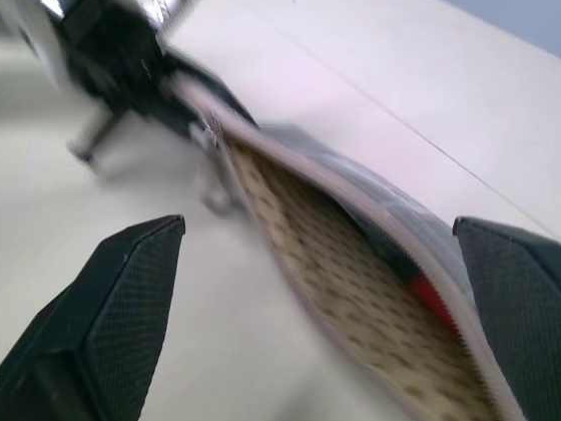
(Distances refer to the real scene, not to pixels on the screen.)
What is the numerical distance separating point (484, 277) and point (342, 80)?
343 millimetres

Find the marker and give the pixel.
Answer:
(432, 295)

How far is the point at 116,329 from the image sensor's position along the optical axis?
0.065 m

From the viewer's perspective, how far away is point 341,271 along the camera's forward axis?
184 millimetres

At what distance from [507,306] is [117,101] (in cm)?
19.8

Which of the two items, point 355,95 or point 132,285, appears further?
point 355,95

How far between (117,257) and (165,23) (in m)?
0.171

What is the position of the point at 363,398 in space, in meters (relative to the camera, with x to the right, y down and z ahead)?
(0.035, 0.079, 0.165)

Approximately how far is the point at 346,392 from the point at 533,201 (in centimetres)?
22.4

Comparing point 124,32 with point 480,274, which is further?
point 124,32

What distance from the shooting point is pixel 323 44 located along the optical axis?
0.449m

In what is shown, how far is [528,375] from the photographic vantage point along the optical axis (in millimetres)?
71

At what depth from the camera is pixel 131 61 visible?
7.28 inches

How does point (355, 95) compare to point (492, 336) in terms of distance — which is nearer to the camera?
point (492, 336)

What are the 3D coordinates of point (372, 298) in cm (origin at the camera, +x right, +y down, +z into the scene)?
(4.2, 4.0, 17.9)

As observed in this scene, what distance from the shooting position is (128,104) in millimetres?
205

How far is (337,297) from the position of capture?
0.176 metres

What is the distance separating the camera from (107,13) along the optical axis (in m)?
0.177
